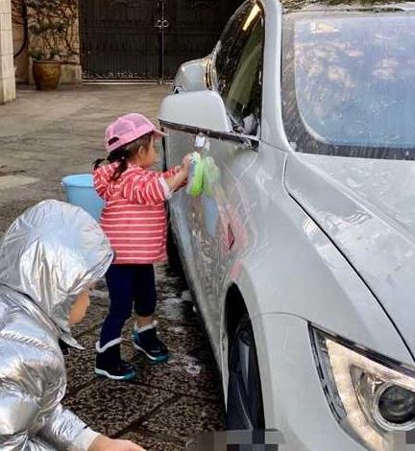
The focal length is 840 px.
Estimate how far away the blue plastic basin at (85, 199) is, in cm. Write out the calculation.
Opposite edges: (76, 174), (97, 221)
True size: about 32.0 cm
Size in the image = sqrt((97 - 76)^2 + (221 - 174)^2) = 51 px
Depth = focal length * true size / size in the image = 840 * 32.0 / 51 = 527.1 cm
